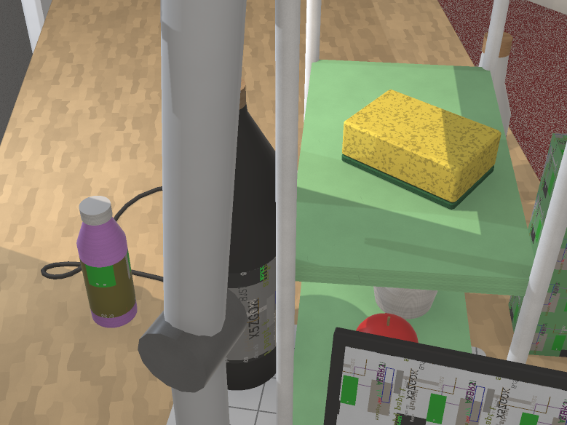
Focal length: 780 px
Input: Can you measure the sponge at pixel 421,148 to the bottle at pixel 105,264? Round it.
Output: ~13 inches
Input: Estimate how far from the lens the sponge at pixel 421,148 is. Round it.
Output: ~23 inches
Input: For point 544,343 and point 489,236, which is farther from the camera?
Output: point 544,343
Input: How far does point 315,399 lie from the point of view of this shot? Round it.
Output: ~29 inches
